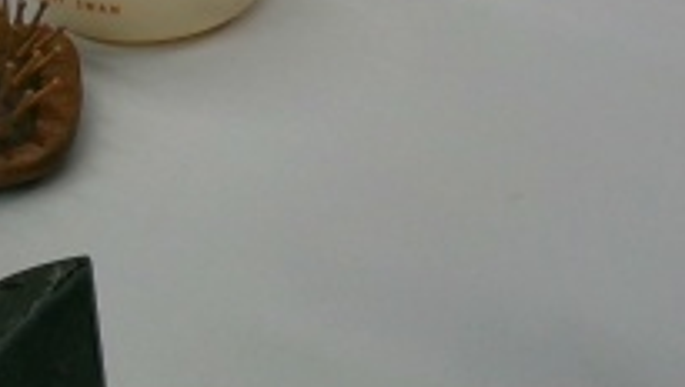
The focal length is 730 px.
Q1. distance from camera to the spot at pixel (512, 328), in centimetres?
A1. 19.1 cm

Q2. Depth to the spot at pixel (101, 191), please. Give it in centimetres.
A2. 23.4 cm

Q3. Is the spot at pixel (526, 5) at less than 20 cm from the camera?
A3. nope

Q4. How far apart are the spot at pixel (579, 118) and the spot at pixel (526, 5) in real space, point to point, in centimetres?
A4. 9.0 cm

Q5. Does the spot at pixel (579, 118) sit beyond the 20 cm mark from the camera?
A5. yep

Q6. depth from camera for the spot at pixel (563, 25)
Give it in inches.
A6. 12.6 in

